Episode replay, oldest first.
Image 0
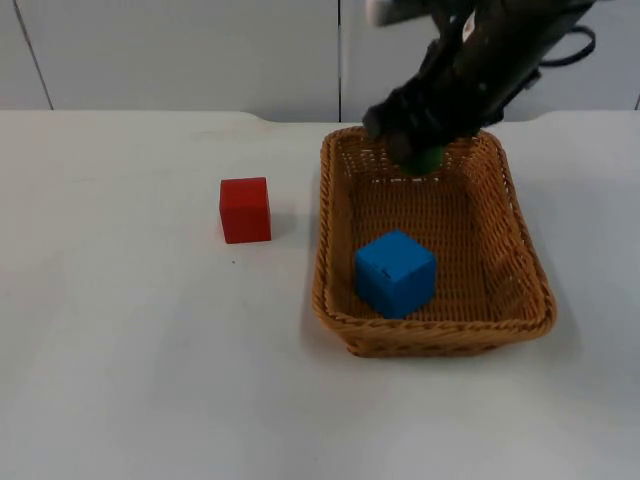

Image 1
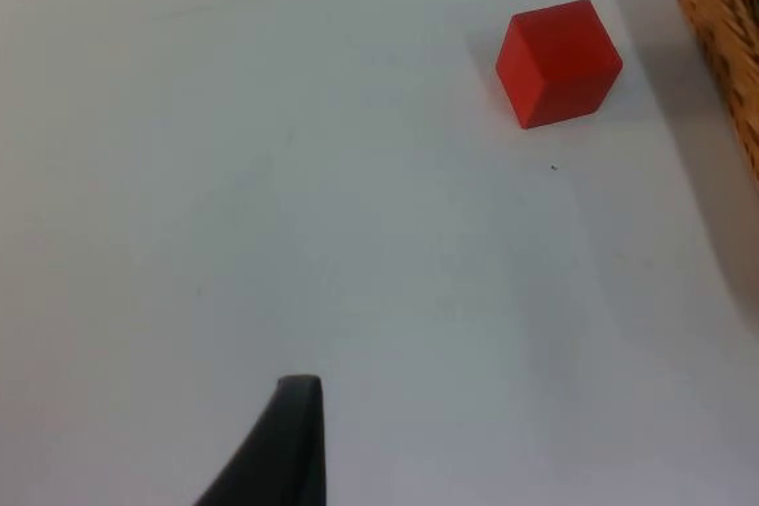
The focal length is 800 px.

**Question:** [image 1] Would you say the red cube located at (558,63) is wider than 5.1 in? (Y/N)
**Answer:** N

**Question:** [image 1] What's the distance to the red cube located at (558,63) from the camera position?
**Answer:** around 17.2 in

